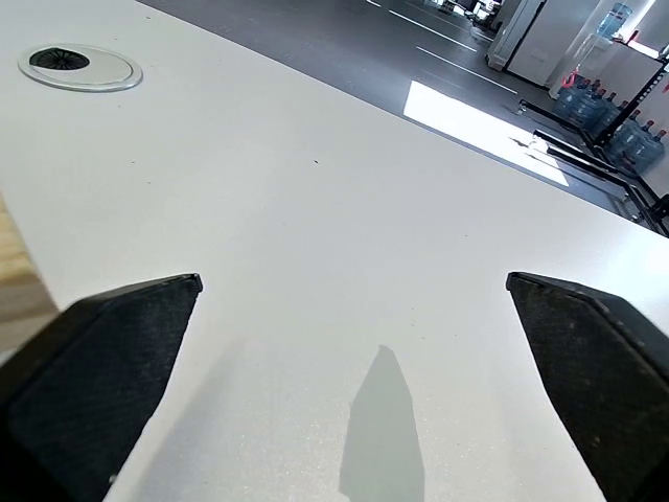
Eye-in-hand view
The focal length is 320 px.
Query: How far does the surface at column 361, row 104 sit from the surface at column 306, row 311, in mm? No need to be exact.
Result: roughly 231 millimetres
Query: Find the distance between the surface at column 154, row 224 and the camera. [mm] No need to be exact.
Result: 141 millimetres or so.
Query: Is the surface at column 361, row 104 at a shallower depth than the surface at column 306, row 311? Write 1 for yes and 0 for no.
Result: 0
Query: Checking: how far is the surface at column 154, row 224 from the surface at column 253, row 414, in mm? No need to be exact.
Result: Best guess: 94 millimetres.
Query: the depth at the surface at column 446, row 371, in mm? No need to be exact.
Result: That's 139 millimetres.
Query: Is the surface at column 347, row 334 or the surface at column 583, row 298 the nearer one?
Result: It's the surface at column 583, row 298.
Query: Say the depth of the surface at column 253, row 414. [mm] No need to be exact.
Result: 105 millimetres or so.
